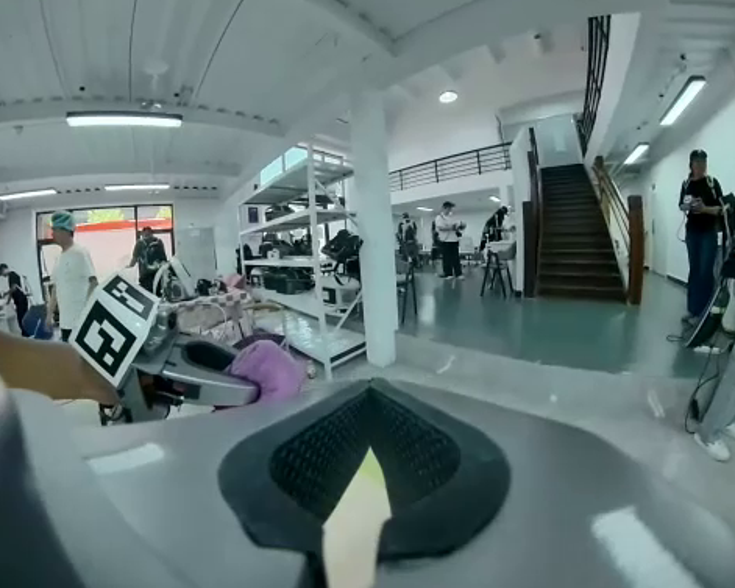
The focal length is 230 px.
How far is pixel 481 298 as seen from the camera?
3018 mm

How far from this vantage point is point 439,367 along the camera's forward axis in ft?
6.453

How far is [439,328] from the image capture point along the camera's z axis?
222.6 centimetres

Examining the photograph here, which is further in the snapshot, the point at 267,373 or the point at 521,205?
the point at 521,205

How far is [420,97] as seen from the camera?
5950mm

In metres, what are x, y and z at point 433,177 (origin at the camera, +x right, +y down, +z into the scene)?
(2.135, -3.768, 6.912)

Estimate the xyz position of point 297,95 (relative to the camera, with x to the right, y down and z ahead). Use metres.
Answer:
(-0.793, -2.142, 2.008)

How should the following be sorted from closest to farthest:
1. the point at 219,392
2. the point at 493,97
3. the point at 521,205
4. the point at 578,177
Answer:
1. the point at 219,392
2. the point at 521,205
3. the point at 578,177
4. the point at 493,97

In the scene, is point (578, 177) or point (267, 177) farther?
point (267, 177)

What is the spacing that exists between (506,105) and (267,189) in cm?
698.1

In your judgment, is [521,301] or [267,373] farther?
[521,301]

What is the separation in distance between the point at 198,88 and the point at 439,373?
3557 mm

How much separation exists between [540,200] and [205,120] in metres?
5.731

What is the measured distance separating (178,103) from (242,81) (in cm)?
81.9

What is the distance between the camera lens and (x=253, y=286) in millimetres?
3073

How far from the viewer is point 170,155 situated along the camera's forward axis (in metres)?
2.725

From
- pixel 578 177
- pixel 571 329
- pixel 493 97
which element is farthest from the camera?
pixel 493 97

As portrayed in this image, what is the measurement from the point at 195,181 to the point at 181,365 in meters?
5.897

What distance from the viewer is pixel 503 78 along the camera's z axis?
4285mm

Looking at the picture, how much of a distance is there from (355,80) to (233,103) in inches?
56.25

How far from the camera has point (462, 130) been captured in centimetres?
586.2

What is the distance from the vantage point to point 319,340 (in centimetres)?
246.2

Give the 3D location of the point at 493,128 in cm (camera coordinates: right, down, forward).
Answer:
(371.1, -474.1, 536.9)
